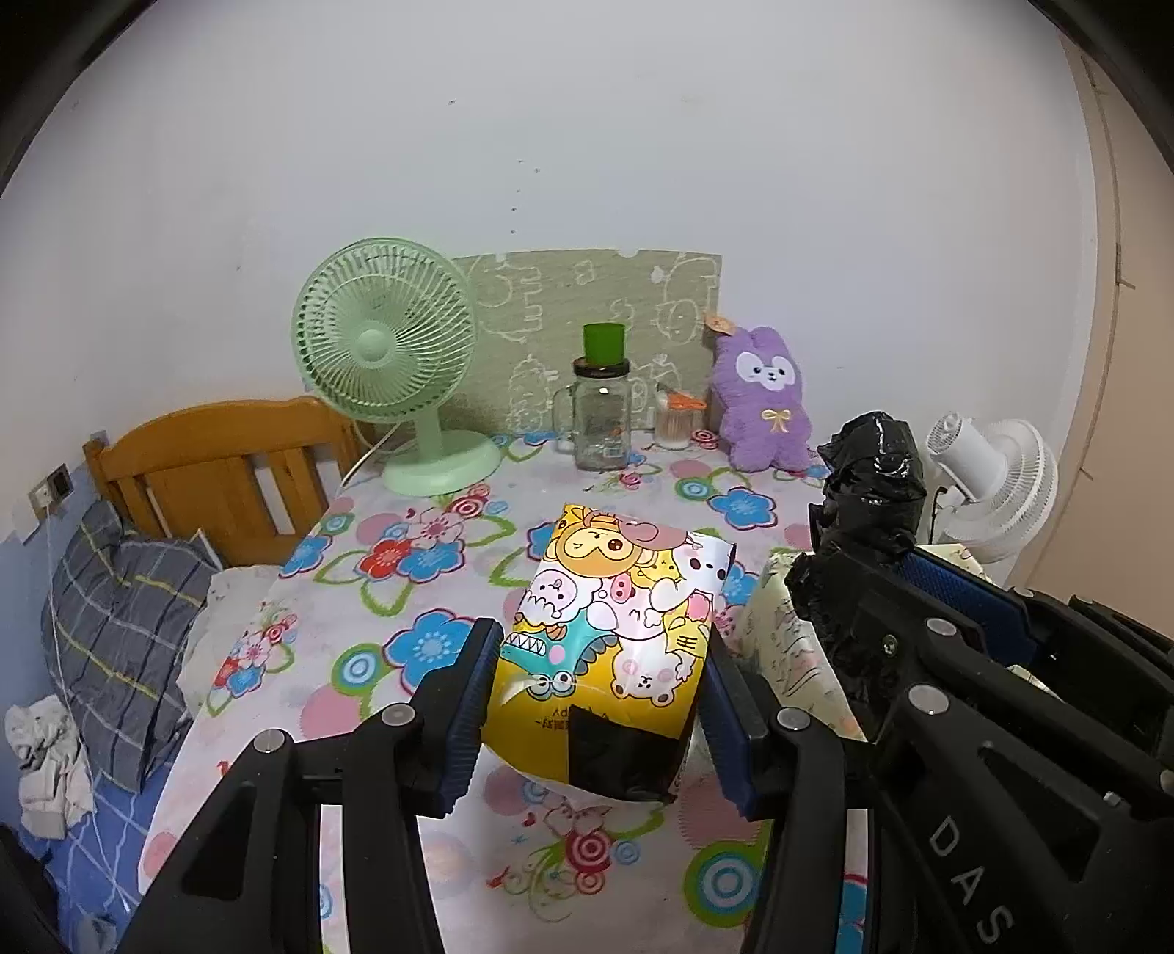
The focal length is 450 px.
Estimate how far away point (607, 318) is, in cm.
62.0
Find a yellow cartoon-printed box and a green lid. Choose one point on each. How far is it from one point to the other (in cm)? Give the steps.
Yellow cartoon-printed box: at (609, 630), depth ≈ 10.3 cm
Green lid: at (601, 339), depth ≈ 51.2 cm
Difference across the image ≈ 23.5 cm
Depth difference = 51.2 - 10.3 = 40.9 cm
Straight-line distance = √(difference across the image² + depth difference²) = √(23.5² + 40.9²) = 47.2 cm
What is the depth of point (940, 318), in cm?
59.3
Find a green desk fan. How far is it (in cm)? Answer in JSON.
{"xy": [385, 326], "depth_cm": 39.3}
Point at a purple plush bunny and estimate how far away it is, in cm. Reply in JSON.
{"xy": [756, 376], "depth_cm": 57.2}
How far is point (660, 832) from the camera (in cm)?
21.9
